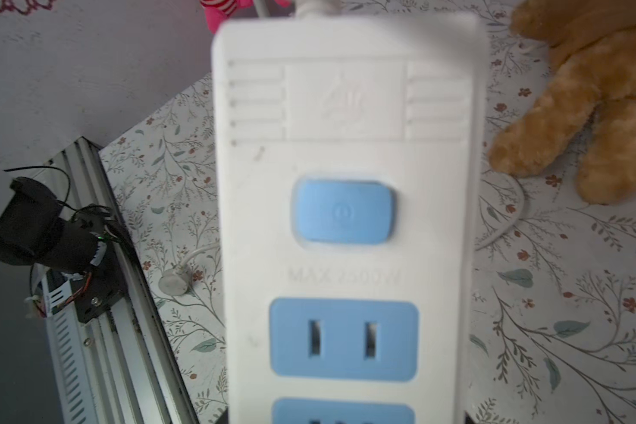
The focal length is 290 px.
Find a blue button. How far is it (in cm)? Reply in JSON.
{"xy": [343, 210], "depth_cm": 6.1}
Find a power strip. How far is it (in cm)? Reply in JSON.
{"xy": [351, 100], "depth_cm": 5.8}
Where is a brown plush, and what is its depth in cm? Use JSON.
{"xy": [624, 50], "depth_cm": 28.2}
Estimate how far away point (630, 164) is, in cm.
28.2
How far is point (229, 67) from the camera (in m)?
0.06
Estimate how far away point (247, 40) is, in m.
0.06
